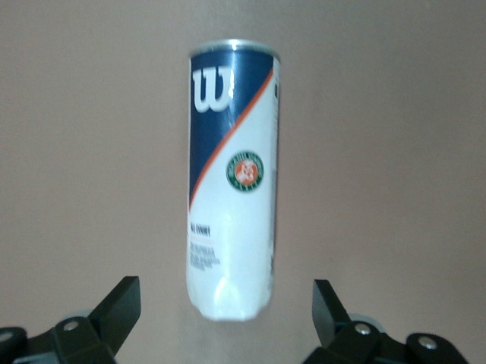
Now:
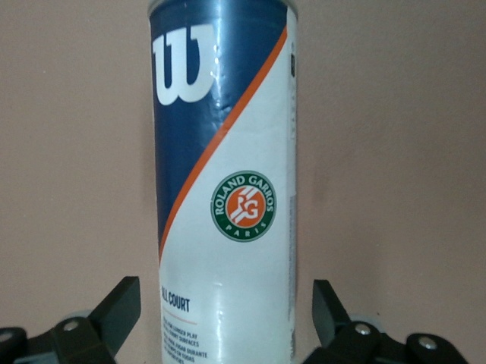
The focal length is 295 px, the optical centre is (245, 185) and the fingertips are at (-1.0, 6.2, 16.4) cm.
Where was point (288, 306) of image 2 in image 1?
[269, 237]
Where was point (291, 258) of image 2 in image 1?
[272, 208]
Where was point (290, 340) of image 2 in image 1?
[270, 261]
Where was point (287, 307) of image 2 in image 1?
[268, 237]
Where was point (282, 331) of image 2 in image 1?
[265, 252]
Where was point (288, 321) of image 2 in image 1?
[268, 246]
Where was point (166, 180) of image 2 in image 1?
[197, 155]
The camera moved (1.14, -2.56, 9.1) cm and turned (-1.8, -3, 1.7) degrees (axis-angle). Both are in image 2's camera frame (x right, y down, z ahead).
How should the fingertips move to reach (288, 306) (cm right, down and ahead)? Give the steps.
In image 1: (269, 237)
Lens distortion: small
With the camera's turn undone = (269, 237) rotated by (1.8, 3, -1.7) degrees = (286, 227)
Parallax in y = 227 - 306 = -79 px
Pixels from centre = 227 - 185 = 42 px
Depth = (focal length * move down - pixels from centre * move ahead) / parallax = (295 * (-2.56) - 42 * 9.1) / (-79) = (-755.2 - 382.2) / (-79) = -1137.4 / (-79) = 14.4 cm
Right of the camera = (x - centre x) * depth / focal length = (288 - 245) * 14.4 / 295 = 2.1 cm
Down from the camera = (y - centre y) * depth / focal length = (306 - 185) * 14.4 / 295 = 5.9 cm
From the fingertips = (right, down, depth) - fingertips = (2.1, 5.9, 14.4) - (-1.0, 6.2, 16.4) = (3.1, -0.3, -2.0) cm
Would closing now pinch that exact spot? maybe
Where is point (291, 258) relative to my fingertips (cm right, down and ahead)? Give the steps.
In image 1: (272, 208)
Lens distortion: small
With the camera's turn undone = (272, 208) rotated by (1.8, 3, -1.7) degrees = (288, 198)
Parallax in y = 198 - 258 = -60 px
Pixels from centre = 198 - 185 = 13 px
Depth = (focal length * move down - pixels from centre * move ahead) / parallax = (295 * (-2.56) - 13 * 9.1) / (-60) = (-755.2 - 118.3) / (-60) = -873.5 / (-60) = 14.6 cm
Right of the camera = (x - centre x) * depth / focal length = (291 - 245) * 14.6 / 295 = 2.3 cm
Down from the camera = (y - centre y) * depth / focal length = (258 - 185) * 14.6 / 295 = 3.6 cm
From the fingertips = (right, down, depth) - fingertips = (2.3, 3.6, 14.6) - (-1.0, 6.2, 16.4) = (3.3, -2.6, -1.8) cm
Would closing now pinch that exact spot? no
